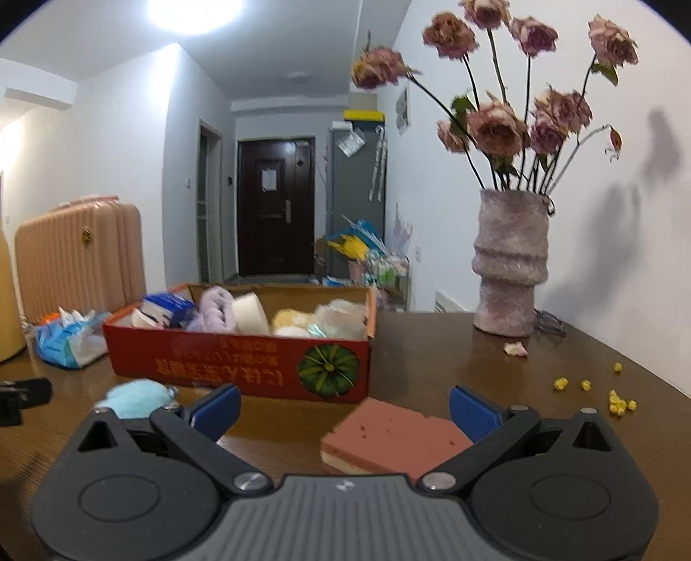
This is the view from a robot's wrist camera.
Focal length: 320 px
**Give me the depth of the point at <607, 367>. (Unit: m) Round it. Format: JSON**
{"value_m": 0.4}

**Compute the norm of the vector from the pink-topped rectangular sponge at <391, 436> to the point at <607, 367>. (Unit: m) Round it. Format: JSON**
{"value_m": 0.4}

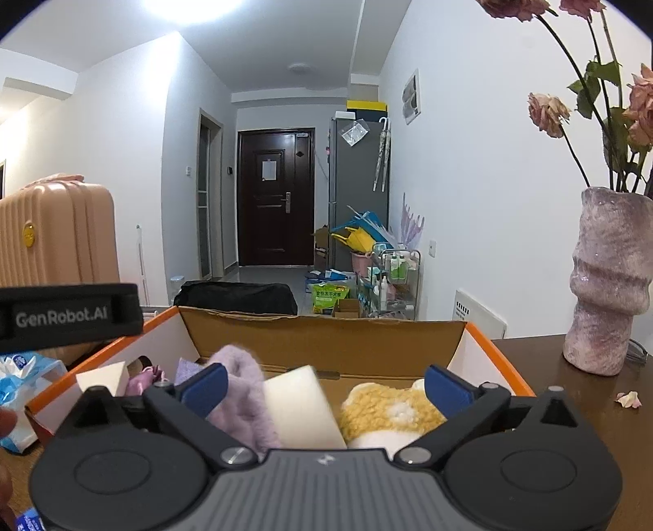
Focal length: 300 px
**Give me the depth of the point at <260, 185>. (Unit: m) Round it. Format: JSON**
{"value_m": 4.3}

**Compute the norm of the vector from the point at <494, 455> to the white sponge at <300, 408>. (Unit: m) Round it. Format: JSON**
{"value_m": 0.1}

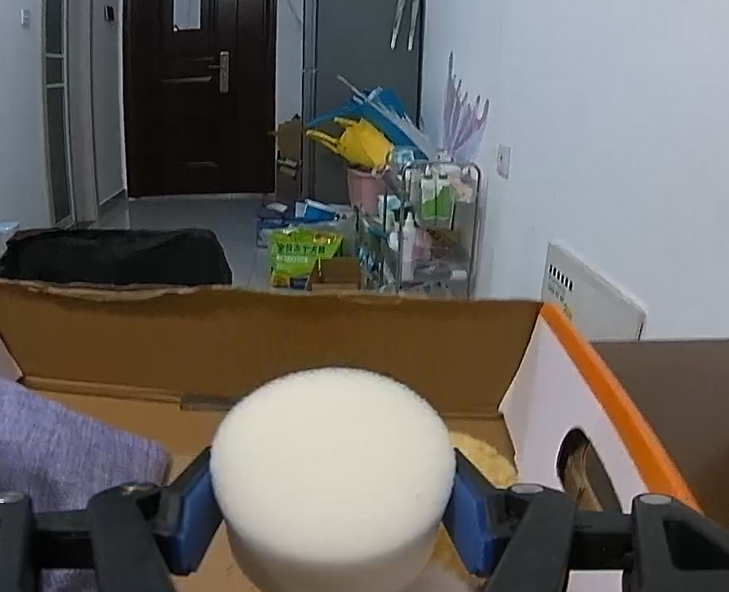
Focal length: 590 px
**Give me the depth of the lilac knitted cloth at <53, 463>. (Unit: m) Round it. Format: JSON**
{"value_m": 0.2}

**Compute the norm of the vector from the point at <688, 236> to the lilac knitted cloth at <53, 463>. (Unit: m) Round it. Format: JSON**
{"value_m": 0.9}

